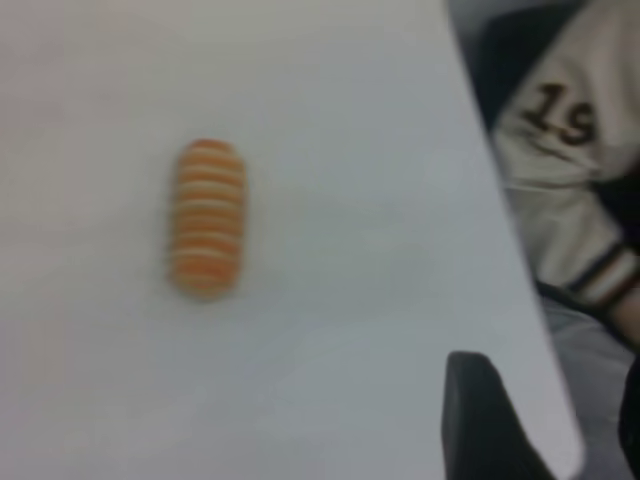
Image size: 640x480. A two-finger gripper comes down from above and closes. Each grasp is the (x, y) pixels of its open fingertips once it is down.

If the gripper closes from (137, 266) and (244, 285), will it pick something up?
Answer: No

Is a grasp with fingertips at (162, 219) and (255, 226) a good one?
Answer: Yes

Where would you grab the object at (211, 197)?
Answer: [[160, 220], [258, 222]]

